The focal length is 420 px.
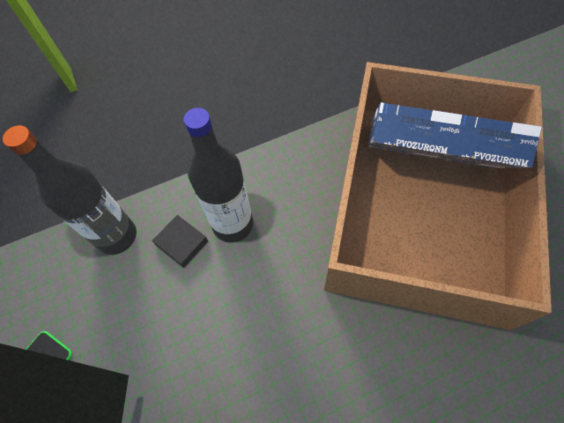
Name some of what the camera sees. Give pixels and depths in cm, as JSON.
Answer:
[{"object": "box", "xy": [454, 137], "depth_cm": 63.9}, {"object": "bottle", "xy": [218, 181], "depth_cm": 57.3}]

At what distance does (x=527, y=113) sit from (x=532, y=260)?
27.8cm

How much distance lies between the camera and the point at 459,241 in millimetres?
734

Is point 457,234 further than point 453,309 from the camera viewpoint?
Yes

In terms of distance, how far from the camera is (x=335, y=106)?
184.6 centimetres

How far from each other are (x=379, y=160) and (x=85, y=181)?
0.516 meters

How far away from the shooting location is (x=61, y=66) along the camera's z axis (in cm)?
180.6

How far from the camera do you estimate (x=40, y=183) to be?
1.829 ft

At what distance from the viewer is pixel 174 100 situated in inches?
74.49

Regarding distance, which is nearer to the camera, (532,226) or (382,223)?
(532,226)

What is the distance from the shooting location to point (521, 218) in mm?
683

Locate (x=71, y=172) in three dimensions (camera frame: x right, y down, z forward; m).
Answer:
(-0.285, -0.053, 0.572)

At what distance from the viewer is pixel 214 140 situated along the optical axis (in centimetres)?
53.2

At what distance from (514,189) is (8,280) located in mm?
894

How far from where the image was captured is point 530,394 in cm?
62.8

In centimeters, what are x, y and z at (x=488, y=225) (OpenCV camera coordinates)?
(36.5, 2.4, 74.5)

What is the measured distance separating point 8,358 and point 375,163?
2.138ft
